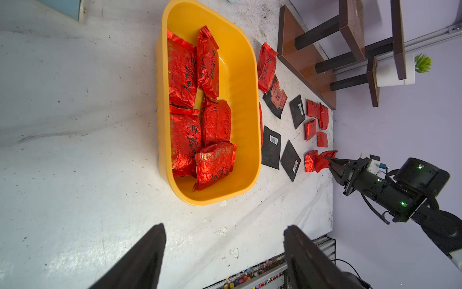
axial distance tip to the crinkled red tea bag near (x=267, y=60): 33.7 cm
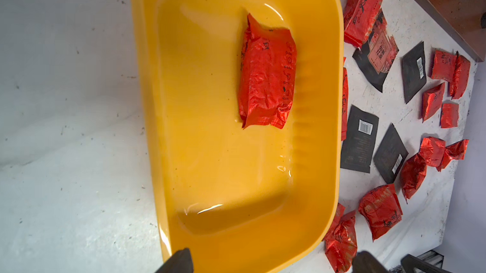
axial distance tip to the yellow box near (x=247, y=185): 12.6 cm
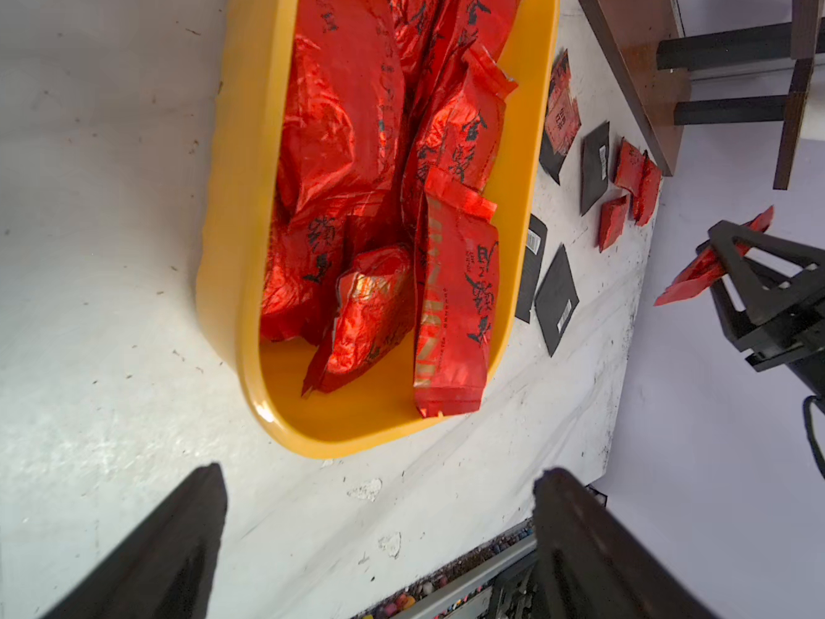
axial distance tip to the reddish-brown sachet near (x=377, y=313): 9.0 cm
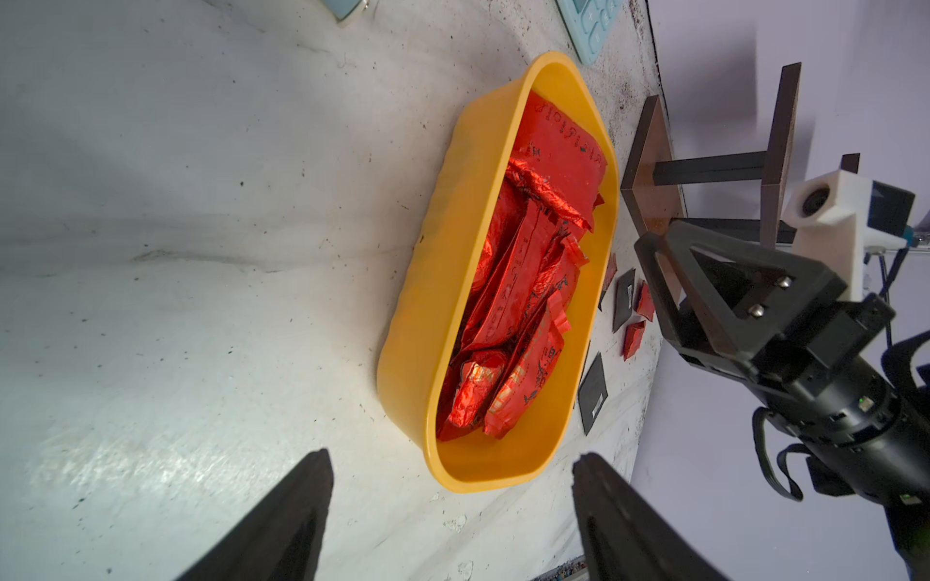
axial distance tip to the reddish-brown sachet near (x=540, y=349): 13.6 cm
